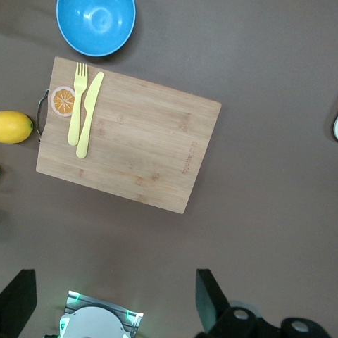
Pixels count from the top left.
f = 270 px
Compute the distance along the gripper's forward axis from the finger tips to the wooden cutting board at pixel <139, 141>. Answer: 39.0 cm forward.
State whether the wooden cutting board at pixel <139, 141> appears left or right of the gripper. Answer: Confirmed: right.
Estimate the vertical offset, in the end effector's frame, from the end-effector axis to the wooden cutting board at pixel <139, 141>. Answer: Roughly 9.0 cm up.
